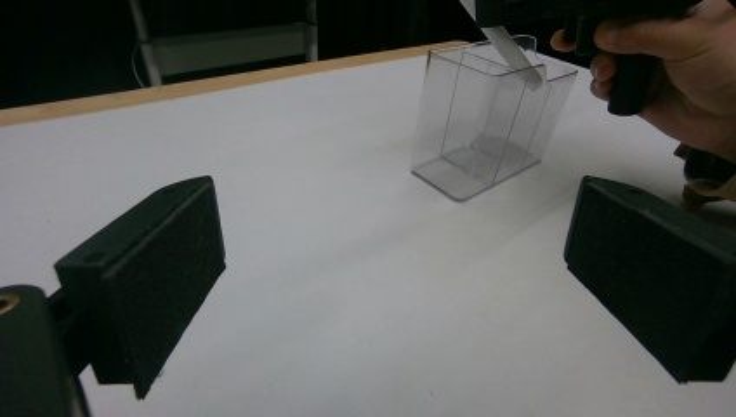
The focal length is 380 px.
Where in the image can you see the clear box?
(485, 122)

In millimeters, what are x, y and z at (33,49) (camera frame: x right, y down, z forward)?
(-1249, -595, 1400)

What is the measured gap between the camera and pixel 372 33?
7.759 feet

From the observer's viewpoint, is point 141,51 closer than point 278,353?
No

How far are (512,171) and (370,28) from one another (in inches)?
90.06

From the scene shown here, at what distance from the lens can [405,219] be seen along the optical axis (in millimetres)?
286

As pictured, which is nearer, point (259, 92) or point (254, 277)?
point (254, 277)

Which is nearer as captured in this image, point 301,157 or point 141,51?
point 301,157

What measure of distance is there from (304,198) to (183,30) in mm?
1804

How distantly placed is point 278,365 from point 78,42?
70.66 inches

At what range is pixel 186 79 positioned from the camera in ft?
5.685

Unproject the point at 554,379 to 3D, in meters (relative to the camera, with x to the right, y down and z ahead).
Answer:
(0.095, 0.087, 0.190)

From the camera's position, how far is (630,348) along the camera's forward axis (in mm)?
207

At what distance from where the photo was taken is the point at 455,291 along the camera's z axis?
234mm

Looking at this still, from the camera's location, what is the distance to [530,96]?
11.06 inches

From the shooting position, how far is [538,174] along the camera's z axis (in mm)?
351

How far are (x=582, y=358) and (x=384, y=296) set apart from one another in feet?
0.367

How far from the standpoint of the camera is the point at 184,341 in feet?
0.645
